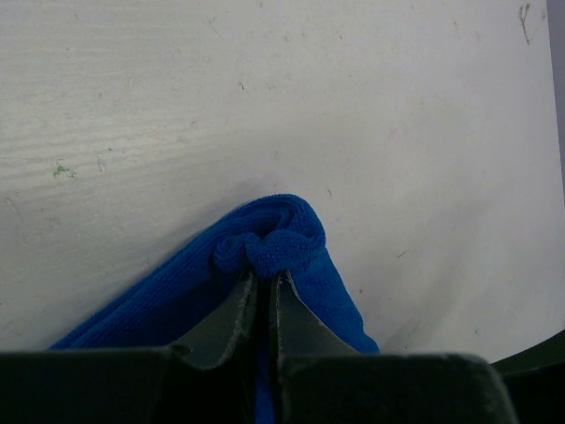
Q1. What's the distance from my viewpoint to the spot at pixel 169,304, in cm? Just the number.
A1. 13.6

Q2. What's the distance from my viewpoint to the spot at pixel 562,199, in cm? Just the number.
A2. 49.8

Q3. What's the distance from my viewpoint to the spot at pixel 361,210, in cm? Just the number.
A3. 22.4

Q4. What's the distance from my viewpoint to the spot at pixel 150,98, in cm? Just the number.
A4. 14.5

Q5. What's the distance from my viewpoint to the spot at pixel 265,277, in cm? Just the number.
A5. 13.4

